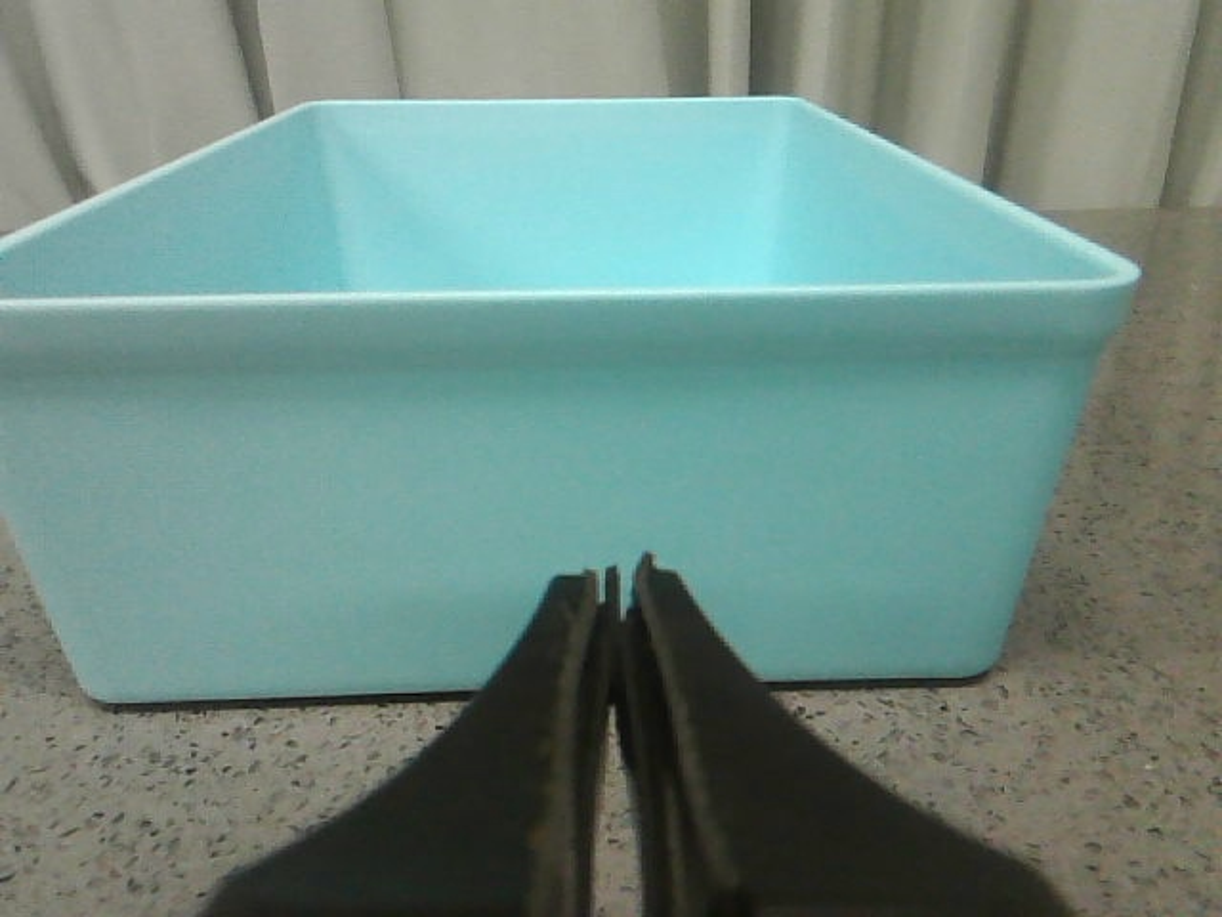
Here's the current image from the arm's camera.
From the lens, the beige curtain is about 67.4 cm away.
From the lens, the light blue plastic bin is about 18.1 cm away.
